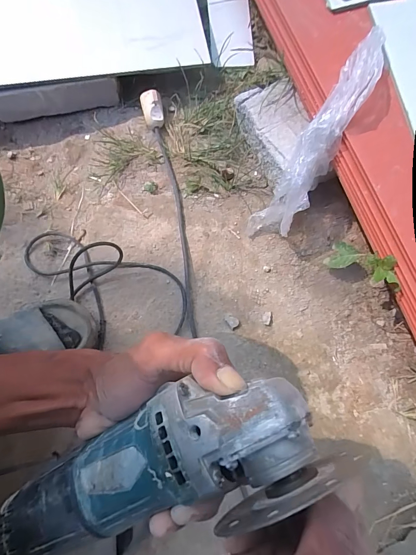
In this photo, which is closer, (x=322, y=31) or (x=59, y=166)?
(x=322, y=31)

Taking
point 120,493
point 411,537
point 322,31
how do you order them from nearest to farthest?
point 120,493 < point 411,537 < point 322,31

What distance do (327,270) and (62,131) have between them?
635 millimetres

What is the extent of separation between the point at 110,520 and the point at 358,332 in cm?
52.3

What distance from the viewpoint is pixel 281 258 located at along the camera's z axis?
0.629 meters

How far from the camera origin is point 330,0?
564 mm

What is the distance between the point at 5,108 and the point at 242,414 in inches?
30.90

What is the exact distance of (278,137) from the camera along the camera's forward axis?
0.601 meters

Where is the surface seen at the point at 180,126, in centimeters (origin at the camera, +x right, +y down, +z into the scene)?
(-5.9, -32.3, 69.3)

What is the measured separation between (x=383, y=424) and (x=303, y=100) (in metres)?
0.570

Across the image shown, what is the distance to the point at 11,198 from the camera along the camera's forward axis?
66.6cm

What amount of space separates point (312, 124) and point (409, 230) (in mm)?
214

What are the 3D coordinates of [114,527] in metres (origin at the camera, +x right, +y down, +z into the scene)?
(-0.057, 0.152, 0.197)

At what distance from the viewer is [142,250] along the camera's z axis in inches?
24.41

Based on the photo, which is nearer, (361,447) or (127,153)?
(361,447)

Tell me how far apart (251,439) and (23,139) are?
78.8 cm

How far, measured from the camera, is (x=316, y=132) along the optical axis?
0.502 m

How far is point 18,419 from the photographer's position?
0.228 meters

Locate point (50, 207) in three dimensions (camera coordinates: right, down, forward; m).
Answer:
(-0.321, -0.142, 0.663)

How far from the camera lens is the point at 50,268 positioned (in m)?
0.596

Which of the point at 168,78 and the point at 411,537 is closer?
the point at 411,537

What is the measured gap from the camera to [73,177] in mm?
688

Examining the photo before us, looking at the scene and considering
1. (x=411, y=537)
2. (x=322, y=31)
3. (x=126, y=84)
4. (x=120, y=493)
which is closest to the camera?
(x=120, y=493)
